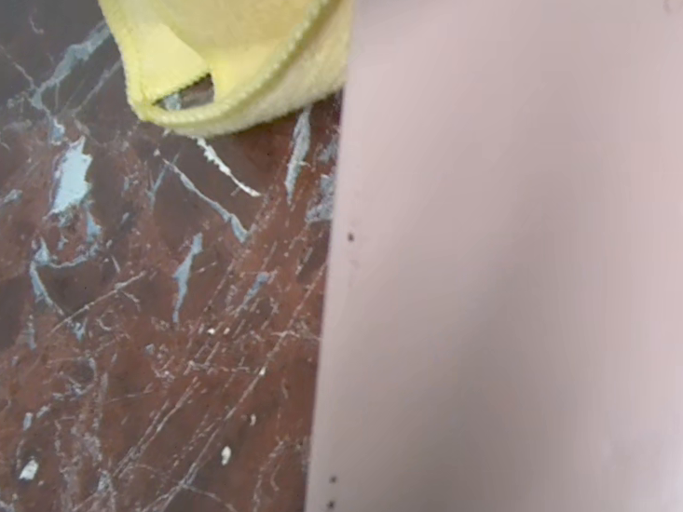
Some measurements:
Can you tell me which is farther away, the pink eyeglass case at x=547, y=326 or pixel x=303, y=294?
pixel x=303, y=294
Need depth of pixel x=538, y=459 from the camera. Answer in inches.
3.0 inches
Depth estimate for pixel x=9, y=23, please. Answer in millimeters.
261 millimeters
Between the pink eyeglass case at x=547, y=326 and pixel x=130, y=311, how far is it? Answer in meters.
0.136 meters
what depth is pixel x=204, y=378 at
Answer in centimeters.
17.1 centimeters
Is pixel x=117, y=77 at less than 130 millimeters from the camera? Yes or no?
no
